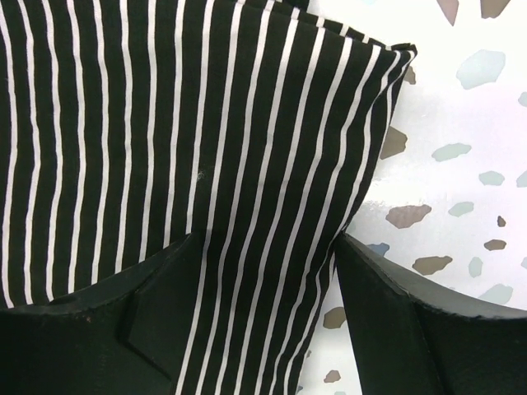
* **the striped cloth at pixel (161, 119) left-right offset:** Left: 0.044 meters
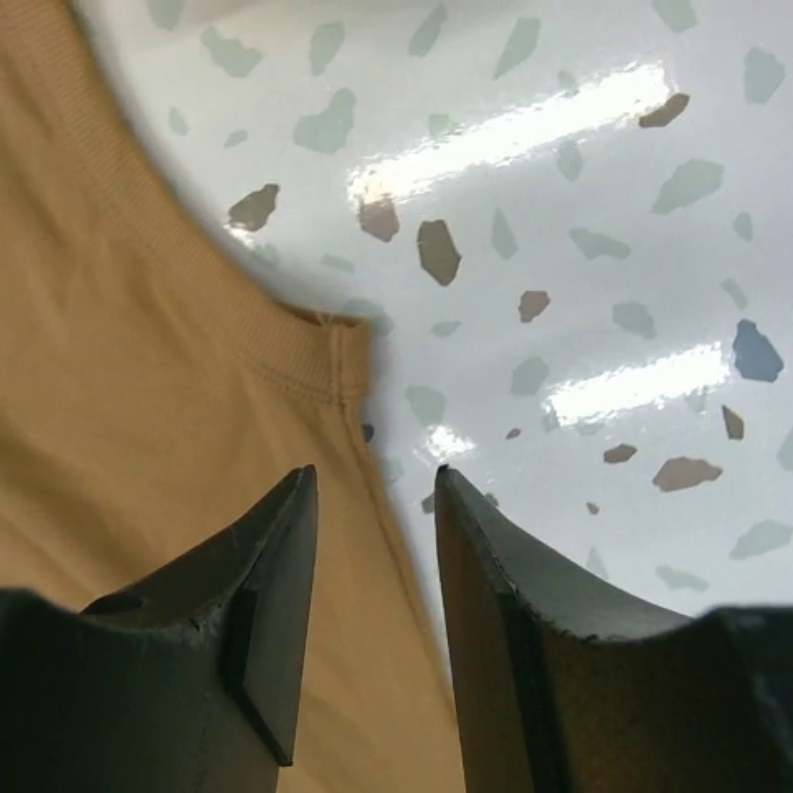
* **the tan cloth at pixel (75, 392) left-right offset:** Left: 0.109 meters
